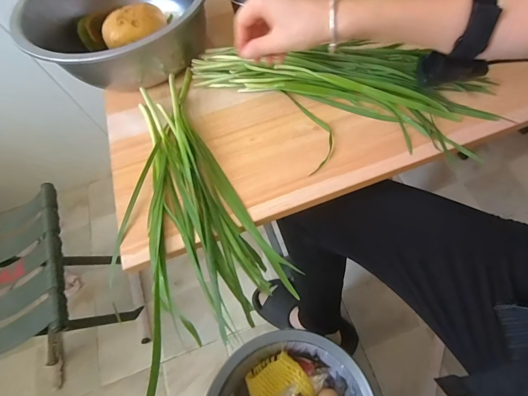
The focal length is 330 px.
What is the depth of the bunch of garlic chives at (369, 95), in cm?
43.1
